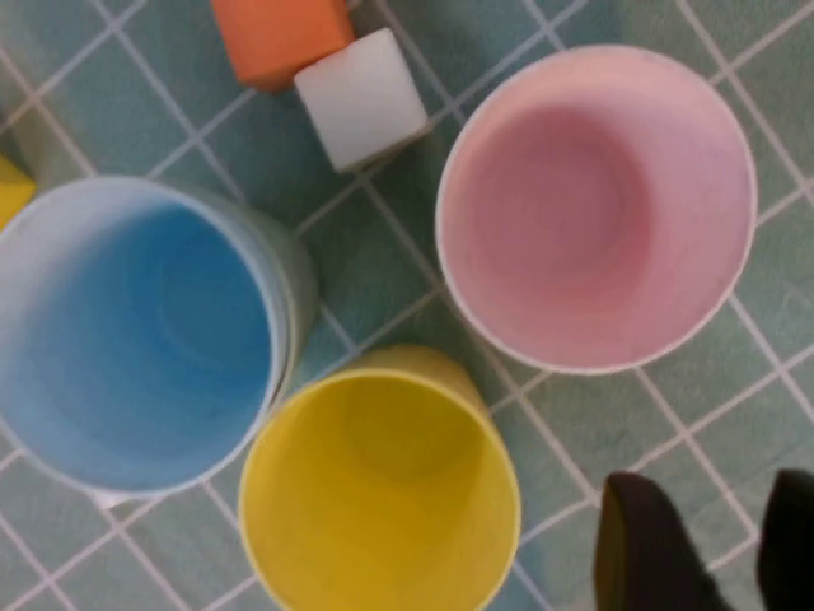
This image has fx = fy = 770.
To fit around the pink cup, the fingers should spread 3.1 inches.
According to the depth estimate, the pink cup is 10.1 inches from the camera.
